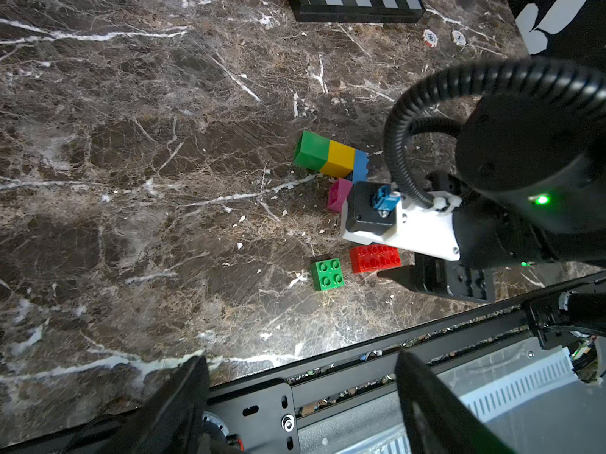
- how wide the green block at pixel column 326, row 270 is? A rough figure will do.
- I'd estimate 37 millimetres.
